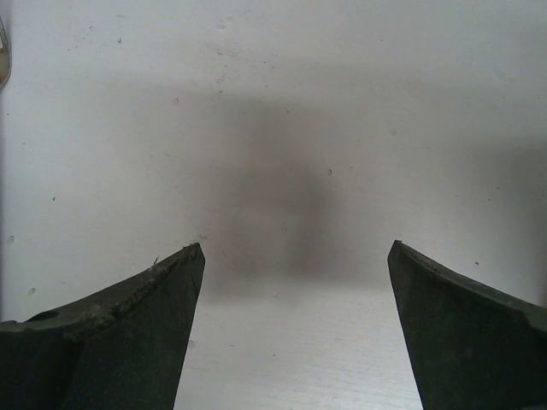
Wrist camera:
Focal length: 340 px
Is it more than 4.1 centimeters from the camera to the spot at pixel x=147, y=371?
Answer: Yes
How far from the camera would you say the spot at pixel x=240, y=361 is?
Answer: The camera's distance to the spot at pixel x=240, y=361 comes out to 18.3 centimeters.
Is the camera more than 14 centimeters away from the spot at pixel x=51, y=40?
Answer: Yes
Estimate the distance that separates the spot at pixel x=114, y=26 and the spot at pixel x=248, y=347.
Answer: The real-world distance between the spot at pixel x=114, y=26 and the spot at pixel x=248, y=347 is approximately 20.6 centimeters.
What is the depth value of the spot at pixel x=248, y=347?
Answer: From the lens, the spot at pixel x=248, y=347 is about 18.4 centimeters away.
